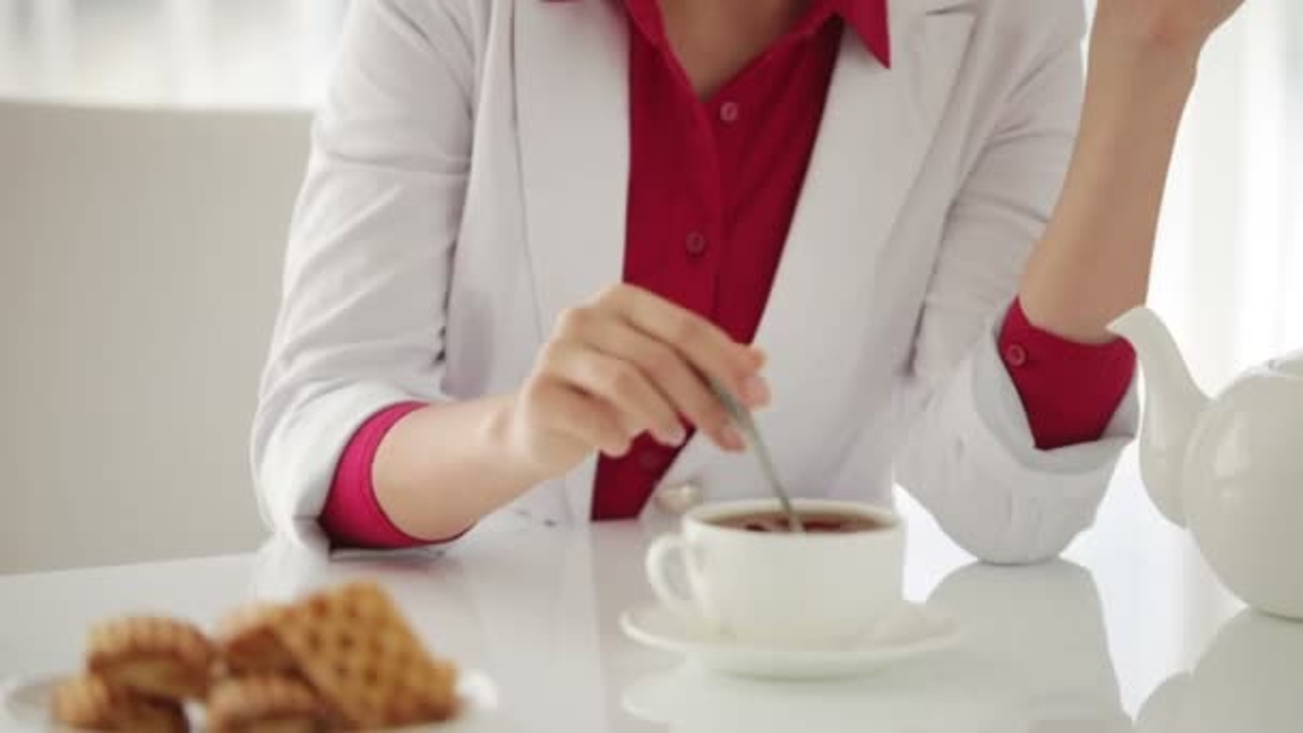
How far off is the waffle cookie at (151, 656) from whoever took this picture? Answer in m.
1.139 metres
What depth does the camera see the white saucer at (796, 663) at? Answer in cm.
127.2 centimetres
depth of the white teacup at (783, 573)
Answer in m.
1.273 metres
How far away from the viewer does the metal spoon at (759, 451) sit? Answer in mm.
1306 millimetres
